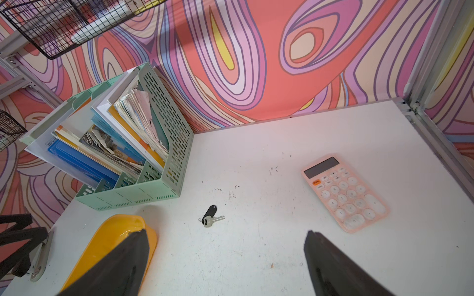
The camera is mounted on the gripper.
For a two-finger grasp, how wide is the pink calculator @ (356, 207), in cm?
My estimate is 9.4 centimetres.

Where along the depth axis is the pink calculator @ (356, 207), counting from the camera, in cm?
31.3 centimetres from the camera.

